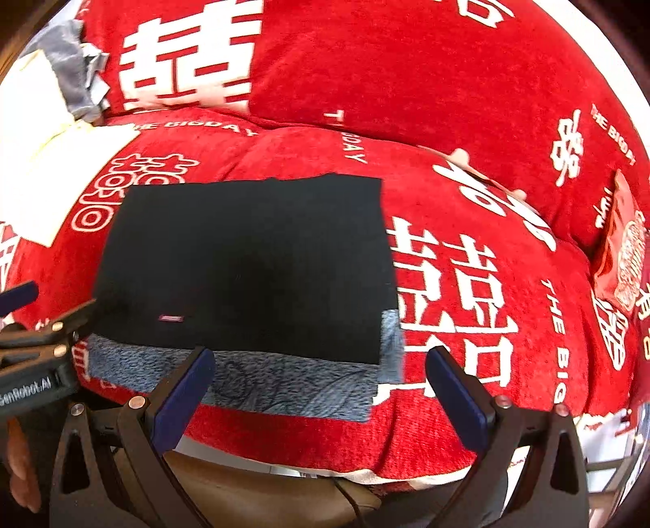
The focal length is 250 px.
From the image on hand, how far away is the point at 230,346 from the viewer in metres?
0.148

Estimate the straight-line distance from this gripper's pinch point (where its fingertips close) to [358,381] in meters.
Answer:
0.037

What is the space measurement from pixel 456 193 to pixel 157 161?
1.647ft

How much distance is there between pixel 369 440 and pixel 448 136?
49.1 centimetres

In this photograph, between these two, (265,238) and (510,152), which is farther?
(510,152)

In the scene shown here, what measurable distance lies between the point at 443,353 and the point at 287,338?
9.3cm

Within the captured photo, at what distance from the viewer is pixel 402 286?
0.800 feet

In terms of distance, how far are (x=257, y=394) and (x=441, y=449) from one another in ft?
0.606

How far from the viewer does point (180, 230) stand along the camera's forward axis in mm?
183

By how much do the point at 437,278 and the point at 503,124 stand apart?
14.40 inches

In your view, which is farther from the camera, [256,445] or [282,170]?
[282,170]

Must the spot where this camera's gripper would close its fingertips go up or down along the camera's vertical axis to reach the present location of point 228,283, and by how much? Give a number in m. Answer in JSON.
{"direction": "up", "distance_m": 0.032}

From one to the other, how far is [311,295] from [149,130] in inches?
18.87

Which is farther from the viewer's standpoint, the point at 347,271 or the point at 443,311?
the point at 443,311

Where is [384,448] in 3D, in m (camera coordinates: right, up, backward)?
(0.060, -0.157, -0.184)

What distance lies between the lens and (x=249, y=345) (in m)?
0.149

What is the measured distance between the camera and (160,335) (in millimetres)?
148

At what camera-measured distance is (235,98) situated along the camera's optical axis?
0.391 meters

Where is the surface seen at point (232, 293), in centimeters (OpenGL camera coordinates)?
(-5.8, -1.1, -16.3)

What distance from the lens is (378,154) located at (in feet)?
1.288

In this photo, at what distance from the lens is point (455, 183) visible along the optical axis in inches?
15.50

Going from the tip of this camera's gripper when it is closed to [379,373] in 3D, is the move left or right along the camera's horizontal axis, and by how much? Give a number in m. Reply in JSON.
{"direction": "right", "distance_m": 0.038}

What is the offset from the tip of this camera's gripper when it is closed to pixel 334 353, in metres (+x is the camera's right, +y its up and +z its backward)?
(0.008, -0.011, -0.019)

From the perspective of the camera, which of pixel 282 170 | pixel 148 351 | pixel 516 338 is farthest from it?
pixel 282 170

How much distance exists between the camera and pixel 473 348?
0.220m

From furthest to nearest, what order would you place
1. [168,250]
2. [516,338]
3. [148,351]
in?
[516,338] → [168,250] → [148,351]

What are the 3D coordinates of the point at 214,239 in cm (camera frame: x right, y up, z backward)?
(-8.0, 2.9, -18.0)
